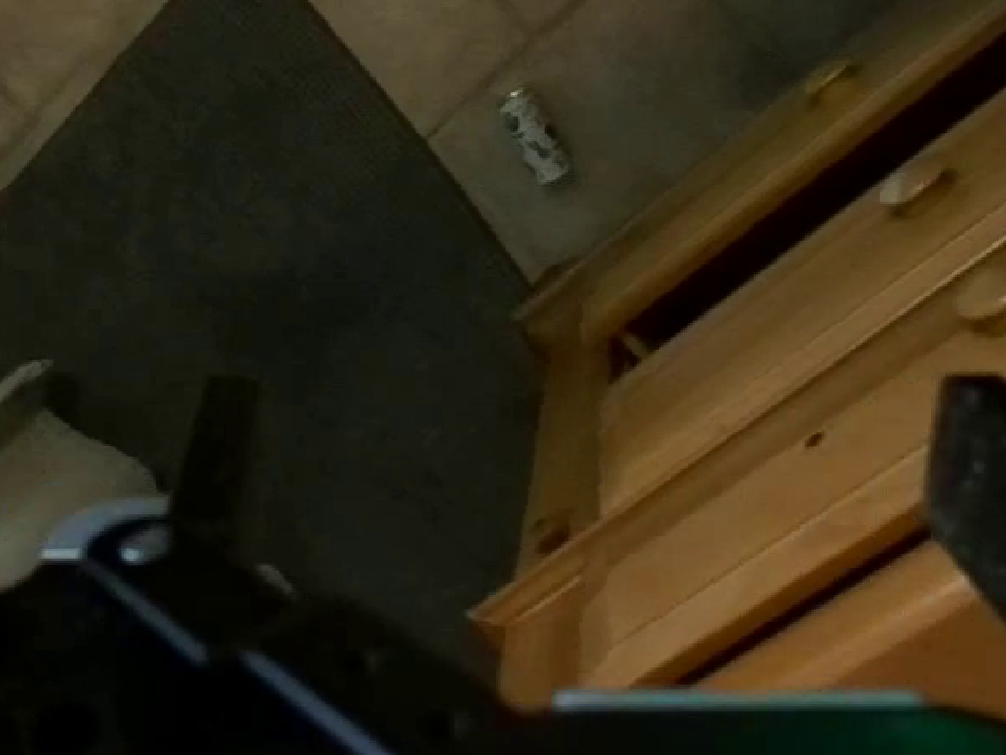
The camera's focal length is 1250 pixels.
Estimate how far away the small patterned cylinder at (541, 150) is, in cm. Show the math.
Real span: about 11.9 cm
Endpoints: (508, 92), (561, 186)
Apparent span = sqrt((561 - 508)^2 + (186 - 92)^2) = 108 px
Distance = focal length * real span / apparent span = 1250 * 11.9 / 108 = 137.7 cm
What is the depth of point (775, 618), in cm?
57.0
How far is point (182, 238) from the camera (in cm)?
149.3
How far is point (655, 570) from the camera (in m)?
0.671
